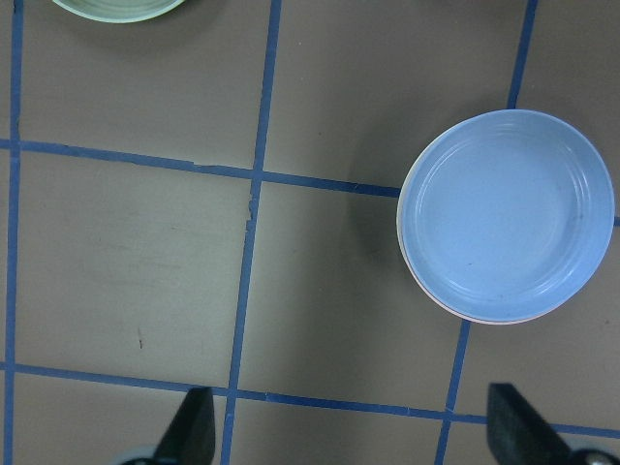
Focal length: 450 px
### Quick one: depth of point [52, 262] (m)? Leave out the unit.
0.47

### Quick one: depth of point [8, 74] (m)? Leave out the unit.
0.44

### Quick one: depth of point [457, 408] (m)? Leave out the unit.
0.50

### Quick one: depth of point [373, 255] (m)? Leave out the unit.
0.47

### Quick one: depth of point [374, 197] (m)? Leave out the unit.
0.46

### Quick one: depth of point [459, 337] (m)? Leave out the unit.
0.49

